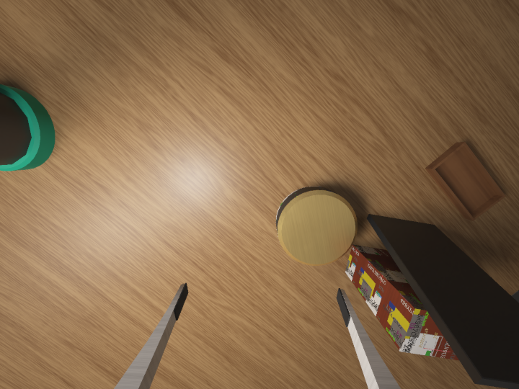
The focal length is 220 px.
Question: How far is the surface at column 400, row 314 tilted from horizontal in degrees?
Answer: around 90°

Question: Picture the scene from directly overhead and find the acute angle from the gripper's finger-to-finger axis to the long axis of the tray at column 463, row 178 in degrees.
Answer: around 45°

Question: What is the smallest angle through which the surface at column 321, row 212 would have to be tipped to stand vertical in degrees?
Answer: around 90°

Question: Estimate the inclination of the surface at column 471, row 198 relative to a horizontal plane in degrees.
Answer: around 0°

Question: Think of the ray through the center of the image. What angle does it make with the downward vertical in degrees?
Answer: around 11°

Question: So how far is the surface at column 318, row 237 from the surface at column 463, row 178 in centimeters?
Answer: around 18.2 cm

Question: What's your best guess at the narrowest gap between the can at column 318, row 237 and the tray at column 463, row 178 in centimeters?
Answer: around 9.9 cm

